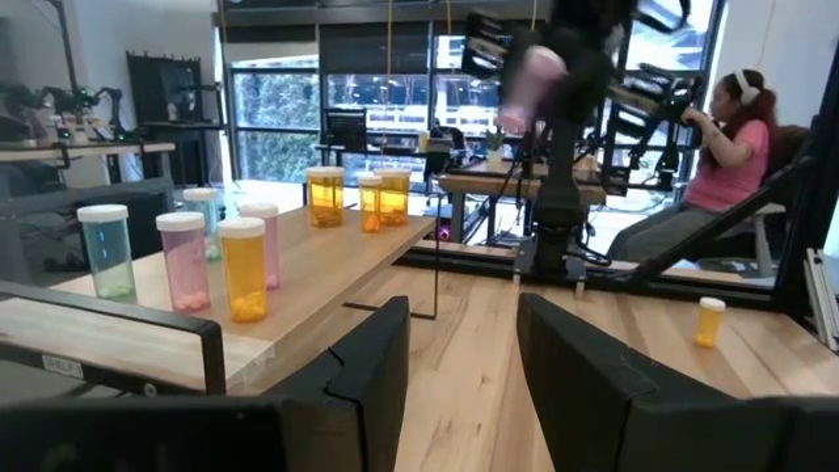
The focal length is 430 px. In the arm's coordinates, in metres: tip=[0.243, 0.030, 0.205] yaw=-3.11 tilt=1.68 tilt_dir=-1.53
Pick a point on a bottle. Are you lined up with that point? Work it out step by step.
Bottle: at (527, 81)
Going straight down, the gripper lands: below the image
Gap right in the image: about 0.071 m
Gap up in the image: about 0.276 m
Image right, in the arm's axes = (cos(yaw), sin(yaw)) = (cos(-3.11), sin(-3.11)) = (-1.000, -0.032)
Image up, in the arm's axes = (-sin(yaw), cos(yaw)) = (0.032, -1.000)
Move = gap right * image right + gap up * image up = 0.071 * (-1.000, -0.032) + 0.276 * (0.032, -1.000) = (-0.062, -0.278) m
Target = tip + move = (0.243, 0.030) + (-0.062, -0.278) = (0.181, -0.248) m
Distance to move = sqrt((-0.062)^2 + (-0.278)^2) = 0.285 m
Lined up (within 0.02 m)? 0.285 >= 0.02, so no
